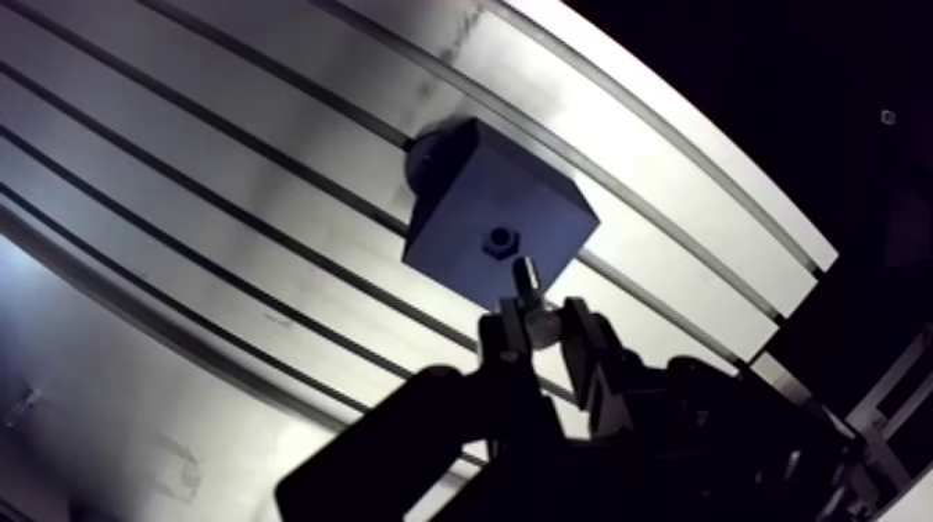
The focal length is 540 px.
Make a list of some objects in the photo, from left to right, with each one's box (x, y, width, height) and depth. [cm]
- blue block: [403, 119, 195, 191]; 26.1 cm
- black hex nut: [482, 226, 39, 35]; 27.8 cm

